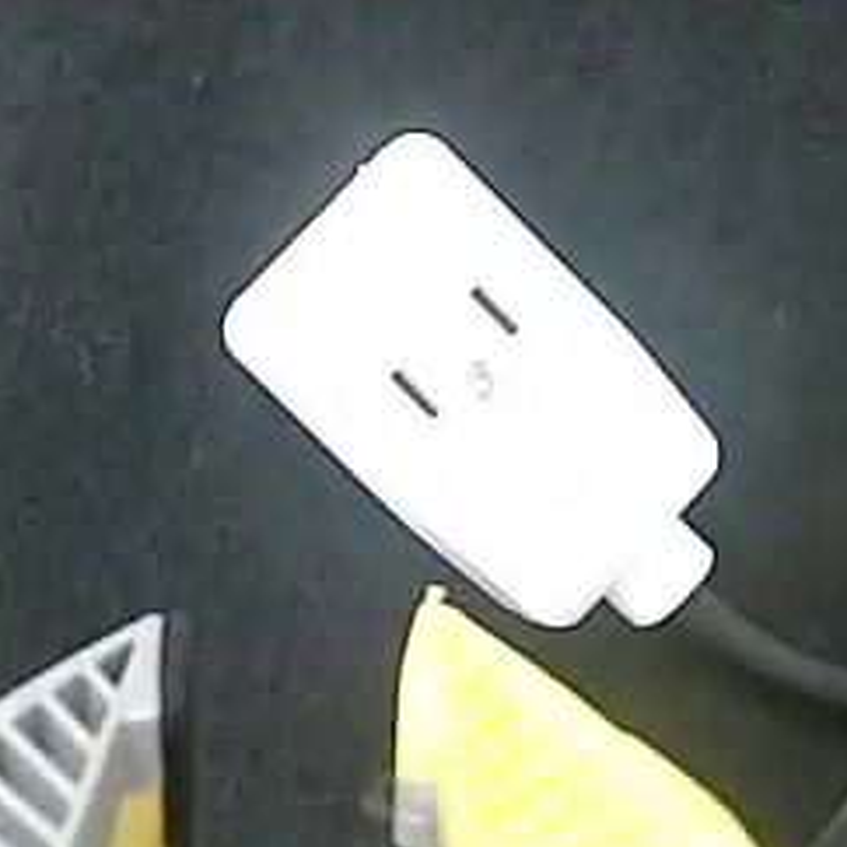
If you measured the white two-prong plug located at (418, 327) with a tape, what would you get along its longest side?
It's about 5.4 cm long.
What's the z-distance of the white two-prong plug located at (418, 327) from the camera?
The white two-prong plug located at (418, 327) sits about 16.3 cm away.
What's the grasp width for the white two-prong plug located at (418, 327)?
Just about 3.0 cm.
